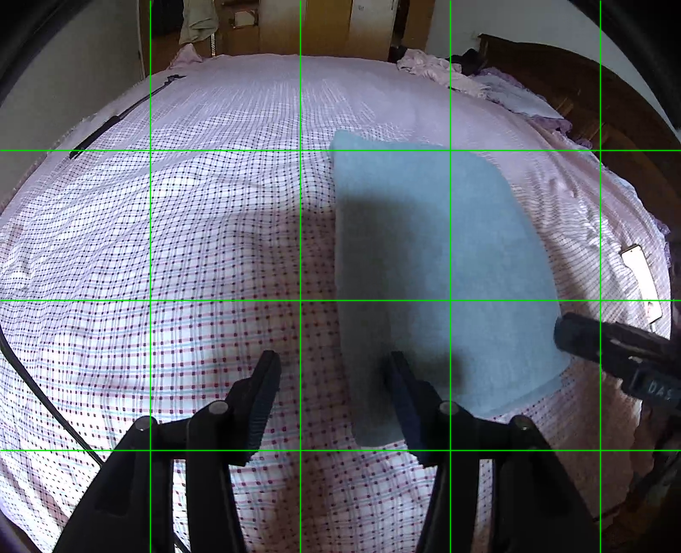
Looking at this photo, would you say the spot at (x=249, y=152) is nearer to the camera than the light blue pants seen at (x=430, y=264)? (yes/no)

No

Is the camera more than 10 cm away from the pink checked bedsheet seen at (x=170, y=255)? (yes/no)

Yes

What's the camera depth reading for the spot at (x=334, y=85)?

Roughly 44.2 cm

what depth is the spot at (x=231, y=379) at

Roughly 11.7 cm

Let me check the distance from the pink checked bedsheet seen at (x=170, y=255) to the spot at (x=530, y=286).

Roughly 24.2 cm

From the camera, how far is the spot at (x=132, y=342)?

Roughly 11.6 cm

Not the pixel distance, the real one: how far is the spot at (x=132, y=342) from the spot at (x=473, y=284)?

Roughly 20.0 cm

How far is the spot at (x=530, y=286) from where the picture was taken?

Roughly 13.5 cm

